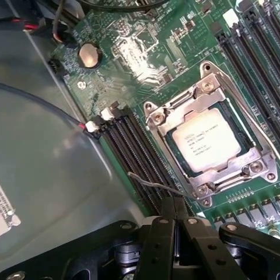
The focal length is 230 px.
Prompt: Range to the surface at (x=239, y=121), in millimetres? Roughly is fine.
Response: around 164 millimeters

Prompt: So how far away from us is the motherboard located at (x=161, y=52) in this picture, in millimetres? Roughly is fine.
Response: around 181 millimeters

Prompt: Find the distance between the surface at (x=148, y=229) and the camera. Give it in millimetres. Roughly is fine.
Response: around 110 millimeters

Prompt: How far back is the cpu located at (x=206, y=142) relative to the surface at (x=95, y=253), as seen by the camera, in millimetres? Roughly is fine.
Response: around 85 millimeters

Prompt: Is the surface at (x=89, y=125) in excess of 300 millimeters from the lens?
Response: no

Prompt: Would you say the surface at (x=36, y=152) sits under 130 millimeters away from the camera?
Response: no

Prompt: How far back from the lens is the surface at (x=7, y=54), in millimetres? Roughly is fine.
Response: around 192 millimeters

